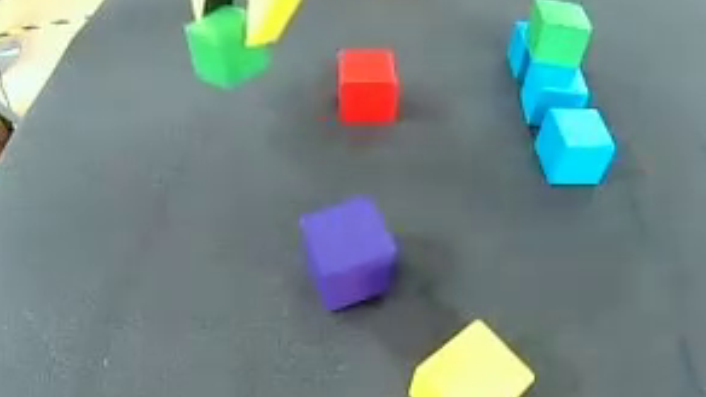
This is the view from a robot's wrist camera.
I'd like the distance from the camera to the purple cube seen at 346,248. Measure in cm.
About 19 cm from the camera.
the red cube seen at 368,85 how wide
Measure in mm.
Best guess: 31 mm.
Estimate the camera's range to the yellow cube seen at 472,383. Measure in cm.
Maybe 16 cm.
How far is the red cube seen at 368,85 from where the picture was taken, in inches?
I'd estimate 10 in.
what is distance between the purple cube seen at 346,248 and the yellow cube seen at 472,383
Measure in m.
0.07 m
